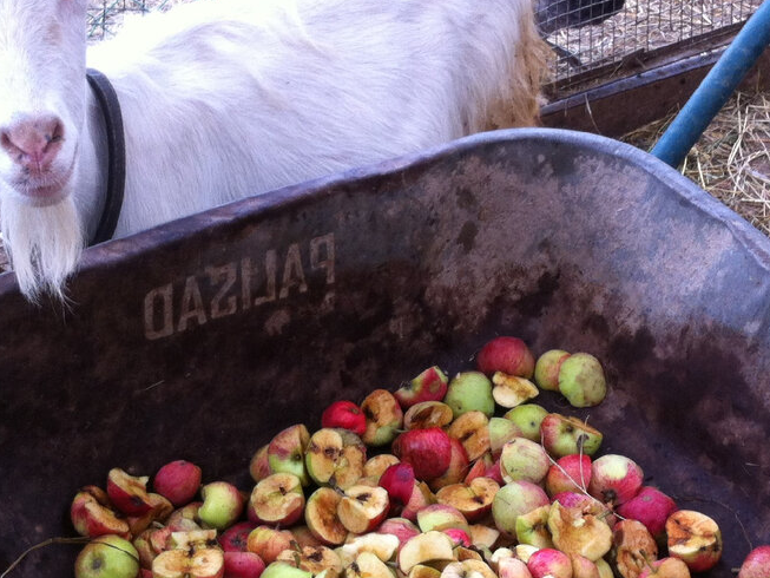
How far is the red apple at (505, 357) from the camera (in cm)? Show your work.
Endpoints: (476, 358), (535, 358)
Real size ≈ 12.5 cm
Apparent size = 535 − 476 = 59 px
Focal length ≈ 1110 px
Depth = focal length × real size / apparent size = 1110 × 12.5 / 59 = 235.2 cm
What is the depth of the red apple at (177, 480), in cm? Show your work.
Endpoints: (153, 483), (201, 483)
Real size ≈ 9.1 cm
Apparent size = 201 − 153 = 48 px
Depth = focal length × real size / apparent size = 1110 × 9.1 / 48 = 210.4 cm
